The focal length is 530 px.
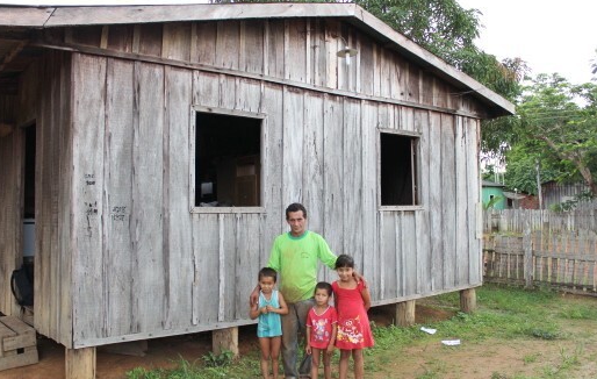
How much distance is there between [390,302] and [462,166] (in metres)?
2.87

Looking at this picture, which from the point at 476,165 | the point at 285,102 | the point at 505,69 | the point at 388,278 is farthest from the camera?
the point at 505,69

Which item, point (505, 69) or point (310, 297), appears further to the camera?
point (505, 69)

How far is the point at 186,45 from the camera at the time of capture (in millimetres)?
5837

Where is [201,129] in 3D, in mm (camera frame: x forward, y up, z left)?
(10540, 1189, 1929)

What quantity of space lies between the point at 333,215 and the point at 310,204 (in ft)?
1.50

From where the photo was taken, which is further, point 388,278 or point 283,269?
point 388,278

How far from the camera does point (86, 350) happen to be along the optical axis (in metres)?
5.06

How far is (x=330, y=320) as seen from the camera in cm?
505

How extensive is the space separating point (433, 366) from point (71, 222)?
4.33 m

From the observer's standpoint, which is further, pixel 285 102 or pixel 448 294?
pixel 448 294

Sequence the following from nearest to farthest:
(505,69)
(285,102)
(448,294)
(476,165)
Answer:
(285,102), (476,165), (448,294), (505,69)

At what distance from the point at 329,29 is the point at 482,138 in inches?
399

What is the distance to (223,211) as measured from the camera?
6027 millimetres

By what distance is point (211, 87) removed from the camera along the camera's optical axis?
19.8ft

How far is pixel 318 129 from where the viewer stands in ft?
23.5

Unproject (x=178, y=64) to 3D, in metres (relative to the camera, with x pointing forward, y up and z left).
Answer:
(5.73, 1.35, 1.30)

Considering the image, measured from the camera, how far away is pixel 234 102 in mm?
6213

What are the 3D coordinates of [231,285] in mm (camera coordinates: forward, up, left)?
(6122, -1105, 771)

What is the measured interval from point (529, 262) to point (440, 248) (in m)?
3.76

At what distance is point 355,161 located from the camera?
7599 millimetres

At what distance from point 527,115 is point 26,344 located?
2081 cm

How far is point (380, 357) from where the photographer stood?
21.9 feet
